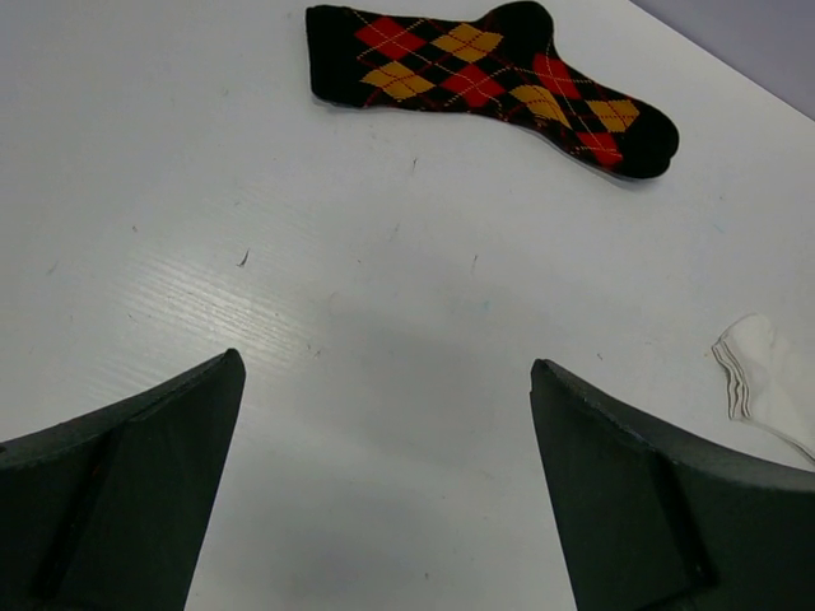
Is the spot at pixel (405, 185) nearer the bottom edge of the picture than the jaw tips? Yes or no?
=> No.
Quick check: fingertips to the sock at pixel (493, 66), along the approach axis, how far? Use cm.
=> Still 32.0 cm.
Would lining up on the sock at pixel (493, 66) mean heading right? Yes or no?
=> Yes
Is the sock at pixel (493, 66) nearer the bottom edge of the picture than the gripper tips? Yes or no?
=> No.
